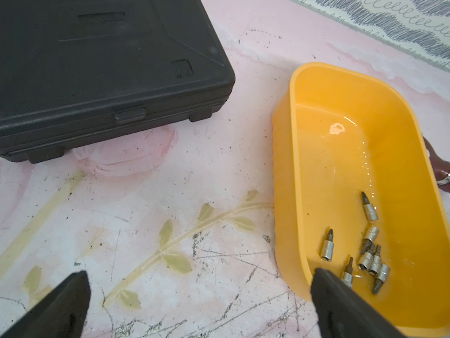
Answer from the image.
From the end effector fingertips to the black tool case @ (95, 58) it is one hundred ninety-seven millimetres.
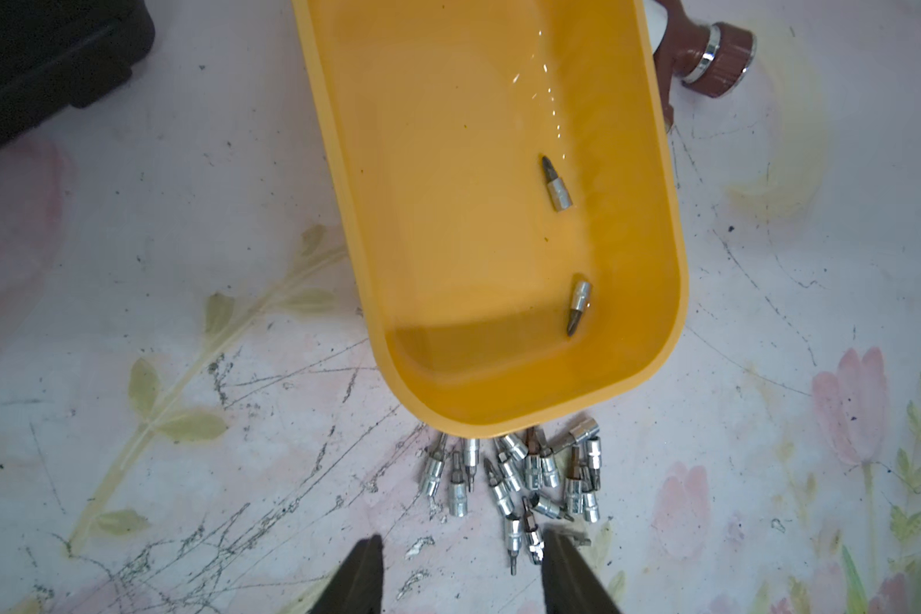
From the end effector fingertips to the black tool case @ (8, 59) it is two hundred eighteen millimetres.
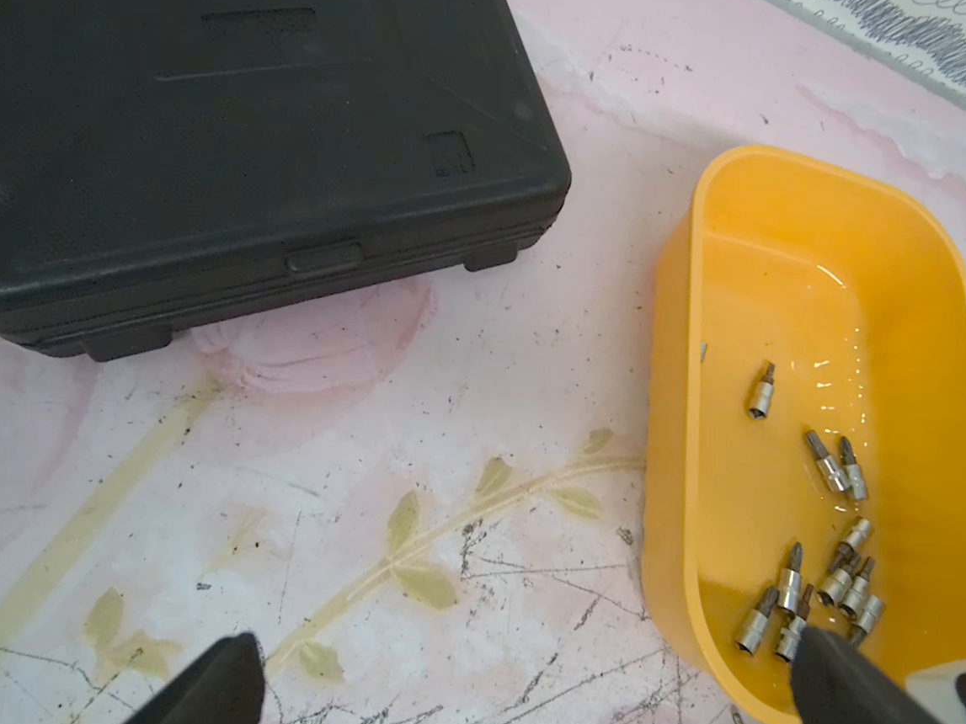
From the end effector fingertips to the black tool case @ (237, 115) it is two hundred thirteen millimetres.
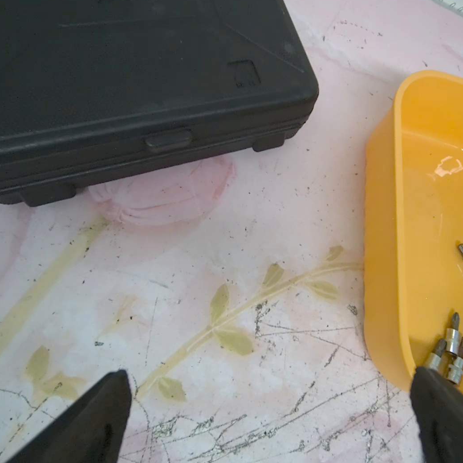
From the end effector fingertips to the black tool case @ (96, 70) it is one hundred eighty-five millimetres.
